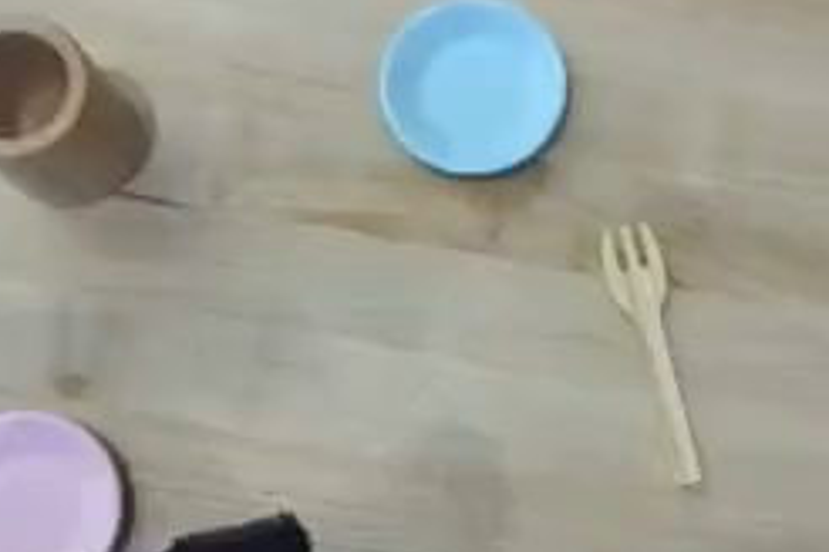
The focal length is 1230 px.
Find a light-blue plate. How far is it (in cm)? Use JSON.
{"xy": [473, 69], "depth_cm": 52.9}
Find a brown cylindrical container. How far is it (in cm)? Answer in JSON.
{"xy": [52, 112], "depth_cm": 50.8}
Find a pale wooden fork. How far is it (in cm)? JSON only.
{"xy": [638, 274], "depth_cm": 51.6}
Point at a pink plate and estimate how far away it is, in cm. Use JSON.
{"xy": [21, 506], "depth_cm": 50.2}
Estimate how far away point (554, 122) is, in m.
0.521
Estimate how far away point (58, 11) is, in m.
0.537
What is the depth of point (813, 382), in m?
0.516
